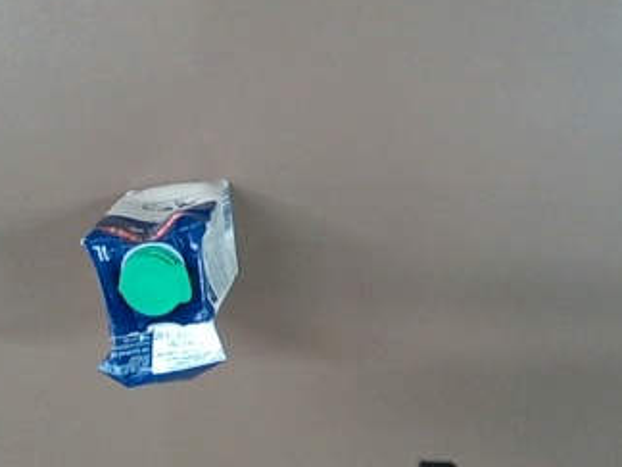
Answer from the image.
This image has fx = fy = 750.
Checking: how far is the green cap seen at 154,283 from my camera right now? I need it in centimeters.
34.8
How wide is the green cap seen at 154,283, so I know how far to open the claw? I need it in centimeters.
3.4
